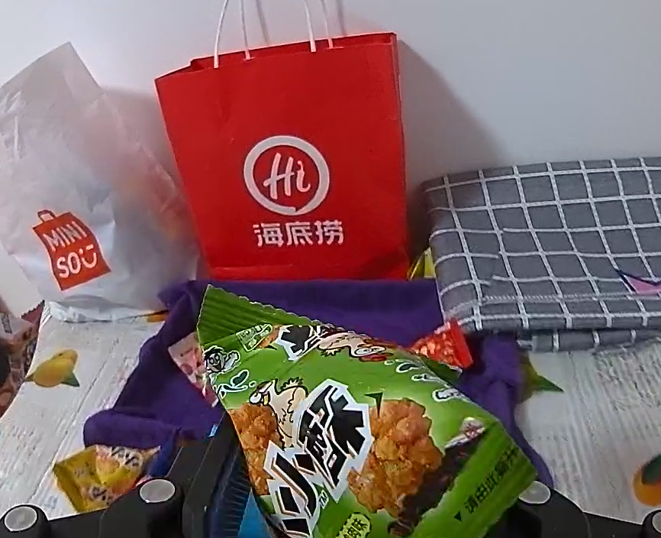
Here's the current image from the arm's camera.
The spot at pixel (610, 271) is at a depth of 42.7 cm.
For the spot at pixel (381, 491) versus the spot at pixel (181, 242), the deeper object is the spot at pixel (181, 242).
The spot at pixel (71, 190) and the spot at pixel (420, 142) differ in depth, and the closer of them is the spot at pixel (71, 190).
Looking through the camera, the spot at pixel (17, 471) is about 35.8 cm away.
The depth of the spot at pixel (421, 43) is 46.9 cm.
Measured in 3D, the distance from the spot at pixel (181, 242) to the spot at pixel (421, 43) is 35.4 cm.
